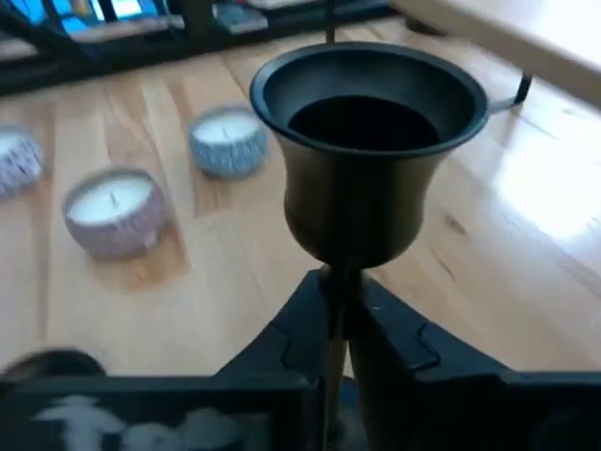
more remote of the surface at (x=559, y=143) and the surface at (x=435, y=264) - The surface at (x=559, y=143)
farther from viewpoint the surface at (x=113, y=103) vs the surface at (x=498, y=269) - The surface at (x=113, y=103)
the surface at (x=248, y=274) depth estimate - 0.256 meters
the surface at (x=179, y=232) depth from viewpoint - 0.287 meters
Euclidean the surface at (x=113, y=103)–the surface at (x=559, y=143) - 0.430 meters
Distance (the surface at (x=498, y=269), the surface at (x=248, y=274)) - 0.155 meters
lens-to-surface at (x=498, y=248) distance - 0.259 meters
